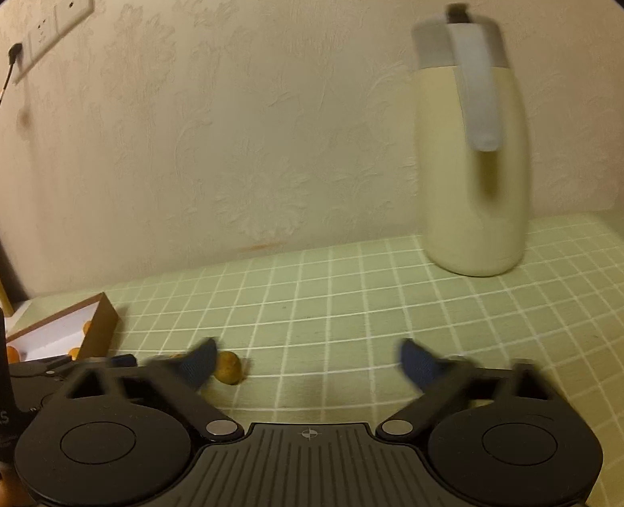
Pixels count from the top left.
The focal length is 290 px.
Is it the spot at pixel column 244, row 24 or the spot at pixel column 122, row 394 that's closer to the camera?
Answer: spot at pixel column 122, row 394
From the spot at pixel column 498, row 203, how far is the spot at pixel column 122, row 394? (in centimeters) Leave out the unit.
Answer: 30.0
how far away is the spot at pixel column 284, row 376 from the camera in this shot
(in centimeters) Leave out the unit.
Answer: 23.8
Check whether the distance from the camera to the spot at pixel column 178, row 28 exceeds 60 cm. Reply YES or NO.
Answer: NO
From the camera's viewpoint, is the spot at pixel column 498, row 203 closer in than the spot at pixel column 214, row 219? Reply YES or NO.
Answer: YES
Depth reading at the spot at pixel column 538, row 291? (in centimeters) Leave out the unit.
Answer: 24.3
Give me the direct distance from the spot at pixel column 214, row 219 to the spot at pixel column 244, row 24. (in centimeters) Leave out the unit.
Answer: 28.8
